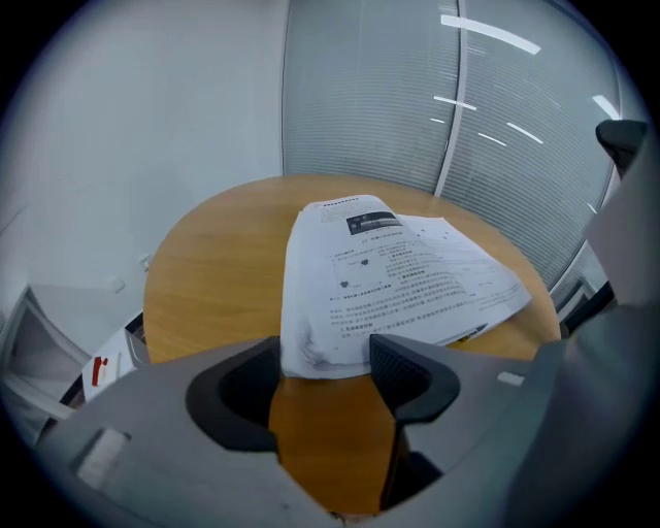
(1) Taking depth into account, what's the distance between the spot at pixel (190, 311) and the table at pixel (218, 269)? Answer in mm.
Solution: 63
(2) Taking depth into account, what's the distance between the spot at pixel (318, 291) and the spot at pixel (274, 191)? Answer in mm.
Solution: 421
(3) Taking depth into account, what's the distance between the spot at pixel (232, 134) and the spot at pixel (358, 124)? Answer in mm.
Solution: 850
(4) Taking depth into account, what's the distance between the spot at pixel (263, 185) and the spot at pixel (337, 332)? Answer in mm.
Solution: 585
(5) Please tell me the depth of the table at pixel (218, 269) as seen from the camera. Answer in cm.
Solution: 16.7
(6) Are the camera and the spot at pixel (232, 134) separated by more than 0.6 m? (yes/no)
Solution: yes
